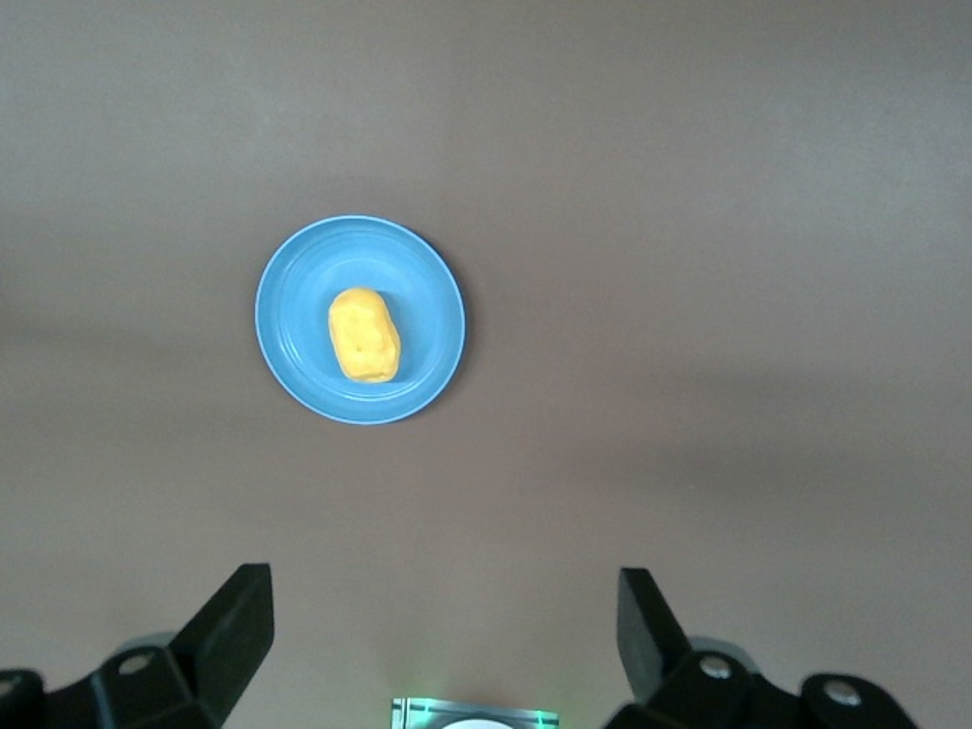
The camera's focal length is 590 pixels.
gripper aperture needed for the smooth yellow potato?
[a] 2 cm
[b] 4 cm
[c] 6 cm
c
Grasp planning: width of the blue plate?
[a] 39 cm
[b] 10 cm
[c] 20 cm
c
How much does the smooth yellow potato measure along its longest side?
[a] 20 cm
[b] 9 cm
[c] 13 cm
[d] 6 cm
b
